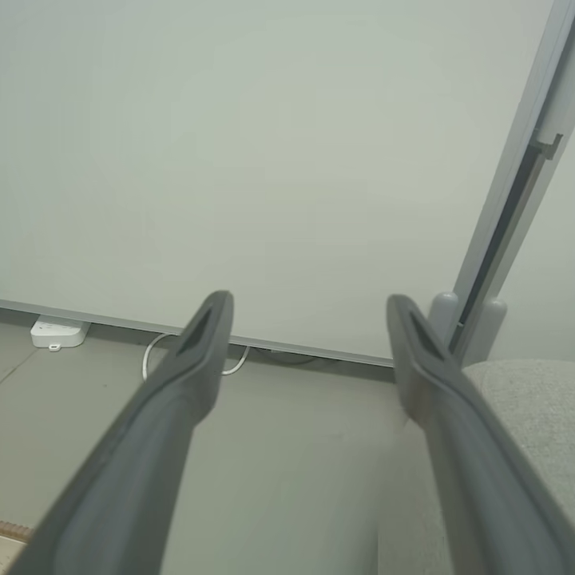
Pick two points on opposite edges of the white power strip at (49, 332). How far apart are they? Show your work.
Actual size ≈ 10.1 cm
Edges: (30, 330), (84, 338)
Size in pixels = √((84 - 30)² + (338 - 330)²) = 55 px
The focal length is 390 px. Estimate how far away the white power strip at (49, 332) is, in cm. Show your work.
Distance = focal length × actual size / size in pixels = 390 × 10.1 / 55 = 71.6 cm
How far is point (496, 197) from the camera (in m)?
0.550
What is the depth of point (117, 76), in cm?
51.1
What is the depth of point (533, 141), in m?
0.510
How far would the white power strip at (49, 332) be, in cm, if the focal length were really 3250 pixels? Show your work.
Distance = focal length × actual size / size in pixels = 3250 × 10.1 / 55 = 596.8 cm
